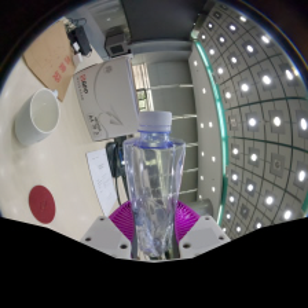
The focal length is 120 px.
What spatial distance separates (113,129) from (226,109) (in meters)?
3.288

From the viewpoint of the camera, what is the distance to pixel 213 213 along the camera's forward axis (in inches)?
164.04

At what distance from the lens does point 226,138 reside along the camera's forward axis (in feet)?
10.008

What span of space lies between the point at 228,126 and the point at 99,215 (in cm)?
340.7

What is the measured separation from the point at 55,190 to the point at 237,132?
3.268 metres

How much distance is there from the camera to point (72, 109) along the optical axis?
32.8 centimetres

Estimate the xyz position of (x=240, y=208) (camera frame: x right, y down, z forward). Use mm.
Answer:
(2352, 1519, 2400)

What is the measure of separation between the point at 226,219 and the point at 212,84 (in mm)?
4540

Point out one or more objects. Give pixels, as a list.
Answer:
- clear plastic water bottle (155, 186)
- white cup (37, 114)
- red round disc (41, 204)
- brown cardboard box (55, 55)

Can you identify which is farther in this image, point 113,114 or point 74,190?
point 113,114

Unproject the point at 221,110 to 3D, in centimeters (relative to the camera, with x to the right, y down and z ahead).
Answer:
(197.2, -125.0, 296.0)

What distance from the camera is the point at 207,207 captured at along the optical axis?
441.4 centimetres

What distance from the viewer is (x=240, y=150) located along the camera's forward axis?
243.5 cm

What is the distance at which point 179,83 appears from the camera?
453.2cm

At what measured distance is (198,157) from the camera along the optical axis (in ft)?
18.896

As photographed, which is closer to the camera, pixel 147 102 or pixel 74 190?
pixel 74 190

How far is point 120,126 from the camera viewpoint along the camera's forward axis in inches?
17.76

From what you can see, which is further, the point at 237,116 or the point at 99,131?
the point at 237,116
